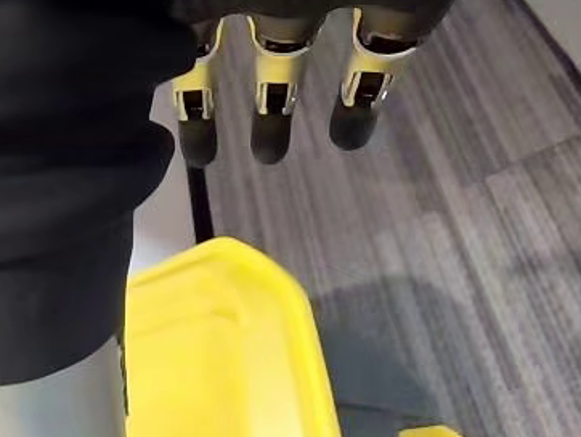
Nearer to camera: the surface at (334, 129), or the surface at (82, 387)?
The surface at (82, 387)
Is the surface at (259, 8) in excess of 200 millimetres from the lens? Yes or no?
No
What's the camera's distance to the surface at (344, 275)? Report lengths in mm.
706 millimetres
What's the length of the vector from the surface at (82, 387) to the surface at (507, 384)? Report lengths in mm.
576 millimetres
